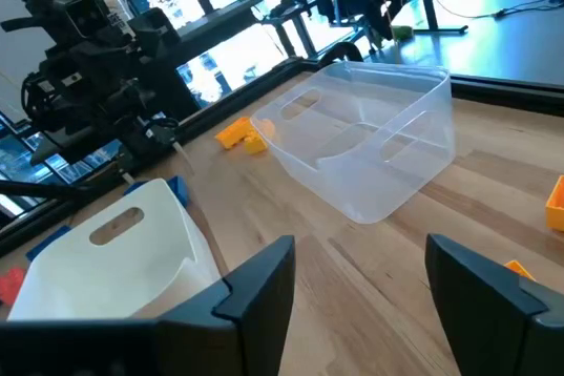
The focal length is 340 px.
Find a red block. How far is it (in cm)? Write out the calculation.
Location: (8, 283)
Opposite edges: (2, 300), (15, 268)
Size in the image = sqrt((15 - 2)^2 + (300 - 268)^2) = 35 px
True size ≈ 4.7 cm
Depth = focal length * true size / size in the image = 340 * 4.7 / 35 = 45.7 cm
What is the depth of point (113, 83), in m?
0.484
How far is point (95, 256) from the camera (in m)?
0.354
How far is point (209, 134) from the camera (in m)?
0.658
